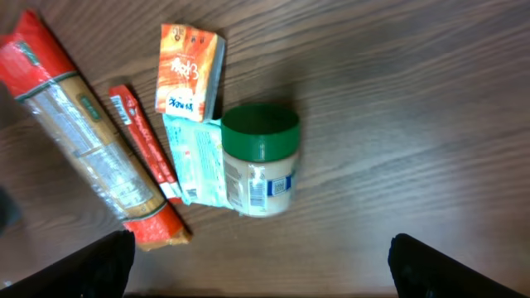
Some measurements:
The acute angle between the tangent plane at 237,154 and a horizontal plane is 19°.
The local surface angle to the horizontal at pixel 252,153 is 6°.
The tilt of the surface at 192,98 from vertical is 73°.
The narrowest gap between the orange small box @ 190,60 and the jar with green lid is 0.019 meters.
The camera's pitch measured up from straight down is 33°.
